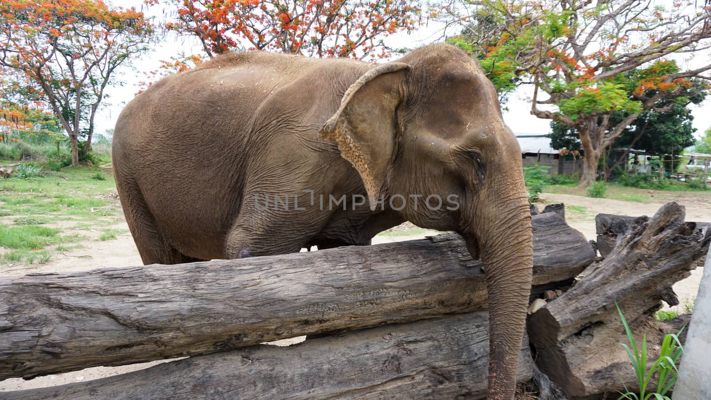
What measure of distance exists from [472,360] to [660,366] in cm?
102

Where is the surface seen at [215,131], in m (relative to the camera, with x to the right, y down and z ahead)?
(-0.94, -0.46, 2.92)

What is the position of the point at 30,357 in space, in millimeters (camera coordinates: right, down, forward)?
(-1169, 567, 1571)

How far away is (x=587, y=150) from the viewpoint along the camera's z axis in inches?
685

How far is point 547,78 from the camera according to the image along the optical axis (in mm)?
14141

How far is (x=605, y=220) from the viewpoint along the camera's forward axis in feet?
11.3

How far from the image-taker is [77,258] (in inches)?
251

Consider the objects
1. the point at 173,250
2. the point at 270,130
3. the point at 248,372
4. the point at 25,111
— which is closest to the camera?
the point at 248,372

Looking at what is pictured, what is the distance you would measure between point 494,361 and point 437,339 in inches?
16.9

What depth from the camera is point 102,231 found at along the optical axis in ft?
27.3

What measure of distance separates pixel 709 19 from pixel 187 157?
15.7m

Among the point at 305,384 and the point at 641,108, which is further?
the point at 641,108

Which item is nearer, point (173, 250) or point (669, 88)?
point (173, 250)

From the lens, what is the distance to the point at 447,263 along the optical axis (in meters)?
2.46

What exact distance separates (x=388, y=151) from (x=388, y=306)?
81 centimetres

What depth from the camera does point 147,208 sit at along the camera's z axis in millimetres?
3602

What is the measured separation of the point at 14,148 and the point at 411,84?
26374 mm

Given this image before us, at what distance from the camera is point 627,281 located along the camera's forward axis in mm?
2699

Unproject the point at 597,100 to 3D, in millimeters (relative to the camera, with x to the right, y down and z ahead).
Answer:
(6866, -2826, 12359)

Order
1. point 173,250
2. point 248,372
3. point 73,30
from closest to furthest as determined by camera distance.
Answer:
point 248,372 < point 173,250 < point 73,30

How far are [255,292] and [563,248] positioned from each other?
207cm

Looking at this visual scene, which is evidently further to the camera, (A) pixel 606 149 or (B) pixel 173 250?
(A) pixel 606 149

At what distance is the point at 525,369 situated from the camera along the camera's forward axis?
2617 mm
